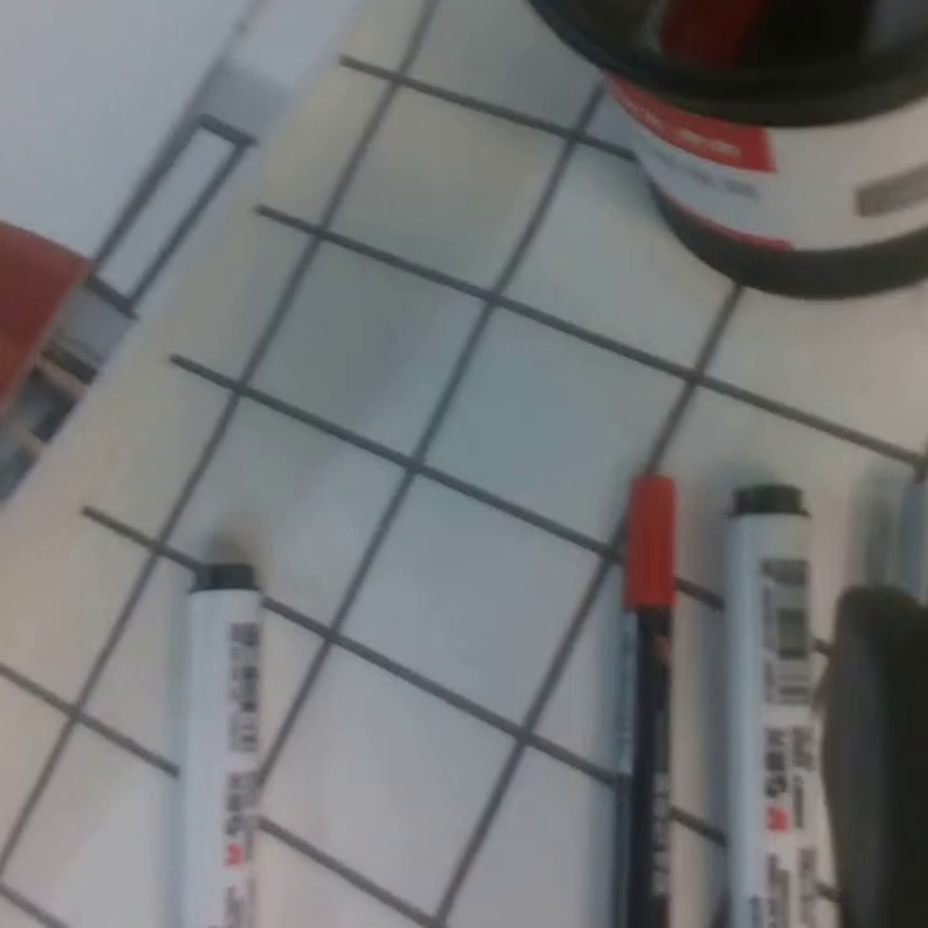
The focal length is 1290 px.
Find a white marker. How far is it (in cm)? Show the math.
Location: (772, 755)
Endpoints: (729, 712), (811, 711)
Span in the image = sqrt((811 - 729)**2 + (712 - 711)**2) = 82 px
Real span ~ 1.5 cm
Depth = focal length * real span / span in the image = 1290 * 1.5 / 82 = 23.6 cm
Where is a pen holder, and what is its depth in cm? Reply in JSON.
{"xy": [823, 170], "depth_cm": 20.8}
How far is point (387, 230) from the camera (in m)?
0.30
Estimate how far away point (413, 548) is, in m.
0.28
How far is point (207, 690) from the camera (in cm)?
27.3
